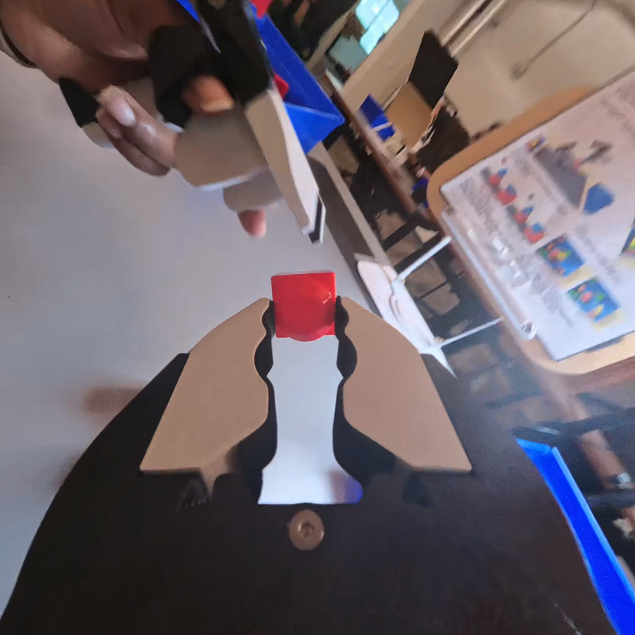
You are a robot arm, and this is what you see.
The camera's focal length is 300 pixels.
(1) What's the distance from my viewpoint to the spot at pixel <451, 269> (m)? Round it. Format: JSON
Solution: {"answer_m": 1.67}
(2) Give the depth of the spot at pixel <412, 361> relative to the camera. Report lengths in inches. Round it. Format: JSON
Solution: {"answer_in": 4}
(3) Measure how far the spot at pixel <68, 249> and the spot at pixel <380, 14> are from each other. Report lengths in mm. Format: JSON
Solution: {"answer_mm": 6451}
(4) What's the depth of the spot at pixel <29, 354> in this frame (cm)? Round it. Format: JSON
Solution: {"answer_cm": 15}
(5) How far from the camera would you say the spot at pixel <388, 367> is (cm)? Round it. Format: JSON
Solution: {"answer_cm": 9}
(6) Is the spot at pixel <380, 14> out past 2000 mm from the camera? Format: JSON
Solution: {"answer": true}
